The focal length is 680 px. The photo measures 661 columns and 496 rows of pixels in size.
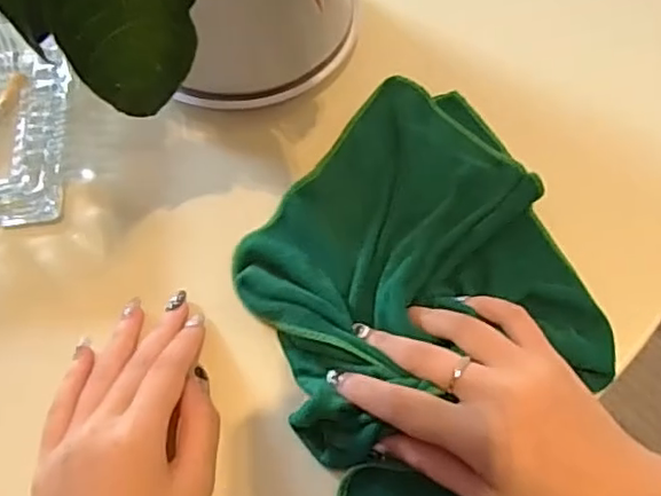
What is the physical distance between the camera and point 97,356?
368 millimetres

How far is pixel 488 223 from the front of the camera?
0.39m

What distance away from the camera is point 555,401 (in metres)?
0.30

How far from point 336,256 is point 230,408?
103 millimetres

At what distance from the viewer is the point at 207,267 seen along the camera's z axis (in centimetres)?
40.0

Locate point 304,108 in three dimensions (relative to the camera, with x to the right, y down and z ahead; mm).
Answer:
(-18, -95, 456)

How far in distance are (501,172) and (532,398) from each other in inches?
6.22

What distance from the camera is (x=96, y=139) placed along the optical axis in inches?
17.33

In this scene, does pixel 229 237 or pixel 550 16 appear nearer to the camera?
pixel 229 237

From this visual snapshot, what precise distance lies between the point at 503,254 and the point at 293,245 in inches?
4.85

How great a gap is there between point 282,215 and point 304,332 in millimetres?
83

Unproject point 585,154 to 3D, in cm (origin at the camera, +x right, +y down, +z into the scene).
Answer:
(18.7, -6.9, 48.9)

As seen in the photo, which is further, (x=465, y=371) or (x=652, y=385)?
(x=652, y=385)

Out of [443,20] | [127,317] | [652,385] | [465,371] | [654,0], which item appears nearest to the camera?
[465,371]

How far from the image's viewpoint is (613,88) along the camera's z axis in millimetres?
493

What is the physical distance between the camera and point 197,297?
1.287ft

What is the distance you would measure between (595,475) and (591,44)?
33.9cm

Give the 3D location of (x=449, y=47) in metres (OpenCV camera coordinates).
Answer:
(0.096, -0.162, 0.539)

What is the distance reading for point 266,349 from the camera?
37.4cm

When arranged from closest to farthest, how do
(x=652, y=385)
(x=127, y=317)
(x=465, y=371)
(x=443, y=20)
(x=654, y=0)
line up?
(x=465, y=371), (x=127, y=317), (x=654, y=0), (x=443, y=20), (x=652, y=385)

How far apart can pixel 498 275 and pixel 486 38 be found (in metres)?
0.23

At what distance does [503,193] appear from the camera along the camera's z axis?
15.95 inches

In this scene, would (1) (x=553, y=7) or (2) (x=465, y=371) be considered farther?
(1) (x=553, y=7)
